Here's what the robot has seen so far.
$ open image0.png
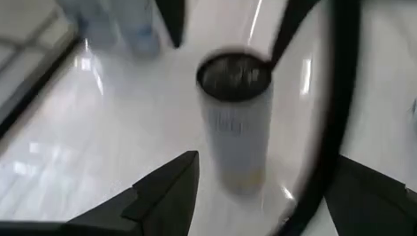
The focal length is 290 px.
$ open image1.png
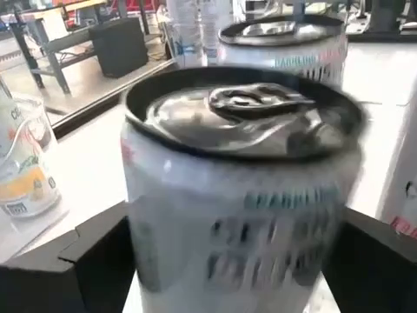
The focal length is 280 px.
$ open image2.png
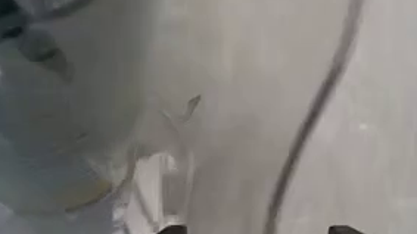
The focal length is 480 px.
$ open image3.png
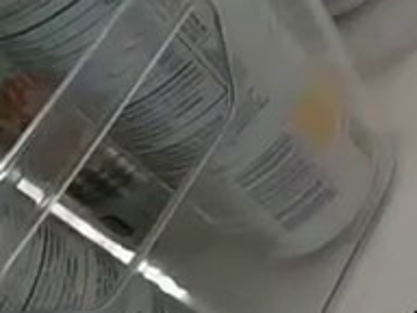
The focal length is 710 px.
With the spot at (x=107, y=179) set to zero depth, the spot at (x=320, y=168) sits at -38 mm.
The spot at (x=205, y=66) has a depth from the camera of 171 mm.
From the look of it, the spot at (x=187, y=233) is 267 mm from the camera.
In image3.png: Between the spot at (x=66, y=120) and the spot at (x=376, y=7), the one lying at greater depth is the spot at (x=376, y=7).
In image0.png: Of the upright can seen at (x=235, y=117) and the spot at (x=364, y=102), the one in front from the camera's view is the upright can seen at (x=235, y=117).
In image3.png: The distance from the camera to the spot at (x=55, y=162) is 148 mm.
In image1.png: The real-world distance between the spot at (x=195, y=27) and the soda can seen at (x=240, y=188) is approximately 517 mm.
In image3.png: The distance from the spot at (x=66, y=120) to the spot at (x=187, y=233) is 123 mm.
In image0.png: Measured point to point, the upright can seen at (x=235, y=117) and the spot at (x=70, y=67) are 377 mm apart.
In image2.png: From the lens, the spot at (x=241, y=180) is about 179 mm away.
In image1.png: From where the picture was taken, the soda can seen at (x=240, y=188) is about 56 mm away.
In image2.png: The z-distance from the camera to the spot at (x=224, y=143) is 182 mm.
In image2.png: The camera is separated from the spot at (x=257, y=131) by 186 mm.
